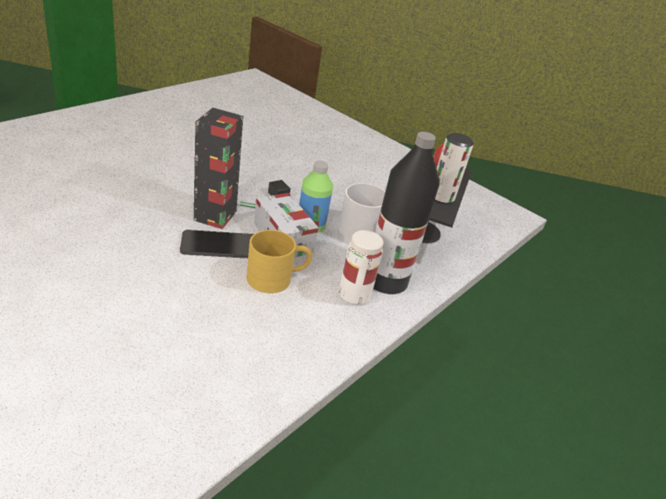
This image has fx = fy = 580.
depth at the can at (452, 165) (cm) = 111.2
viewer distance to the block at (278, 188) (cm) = 128.4
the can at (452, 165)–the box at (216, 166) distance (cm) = 44.9
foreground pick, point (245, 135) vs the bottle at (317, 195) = bottle at (317, 195)
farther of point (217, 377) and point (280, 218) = point (280, 218)
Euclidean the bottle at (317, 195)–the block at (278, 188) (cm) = 15.1
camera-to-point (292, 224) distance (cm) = 112.3
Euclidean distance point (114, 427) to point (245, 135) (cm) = 91.9
